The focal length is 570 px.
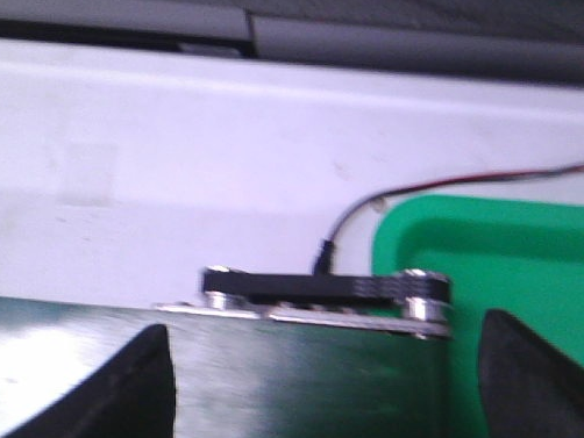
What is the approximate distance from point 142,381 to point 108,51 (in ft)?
1.087

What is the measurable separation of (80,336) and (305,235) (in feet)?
0.436

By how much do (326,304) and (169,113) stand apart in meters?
0.173

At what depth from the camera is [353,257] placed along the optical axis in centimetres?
32.3

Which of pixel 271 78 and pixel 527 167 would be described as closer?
pixel 527 167

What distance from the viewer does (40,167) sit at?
13.74 inches

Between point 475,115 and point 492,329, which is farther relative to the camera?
point 475,115

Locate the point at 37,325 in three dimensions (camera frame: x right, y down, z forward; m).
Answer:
(-0.106, 0.044, 0.248)

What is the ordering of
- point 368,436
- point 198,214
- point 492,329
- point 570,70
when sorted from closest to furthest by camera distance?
point 492,329 < point 368,436 < point 198,214 < point 570,70

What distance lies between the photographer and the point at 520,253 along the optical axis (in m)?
0.318

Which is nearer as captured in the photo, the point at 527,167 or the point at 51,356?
the point at 51,356

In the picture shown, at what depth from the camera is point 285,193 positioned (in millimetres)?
341

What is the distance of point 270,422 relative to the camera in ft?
0.766

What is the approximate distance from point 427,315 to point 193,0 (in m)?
0.209

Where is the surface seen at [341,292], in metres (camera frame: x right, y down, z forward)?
(0.022, 0.033, 0.257)

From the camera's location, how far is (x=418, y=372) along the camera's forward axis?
238 mm

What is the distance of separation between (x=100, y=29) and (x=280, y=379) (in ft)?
0.874

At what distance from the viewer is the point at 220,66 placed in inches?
14.81

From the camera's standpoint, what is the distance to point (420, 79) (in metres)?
0.369

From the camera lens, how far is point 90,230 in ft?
1.089

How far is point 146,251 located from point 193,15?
0.483 ft

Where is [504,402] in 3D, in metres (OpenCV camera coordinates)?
(0.037, 0.032, 0.099)

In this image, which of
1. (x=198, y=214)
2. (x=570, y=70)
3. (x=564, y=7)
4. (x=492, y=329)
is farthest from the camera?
(x=570, y=70)
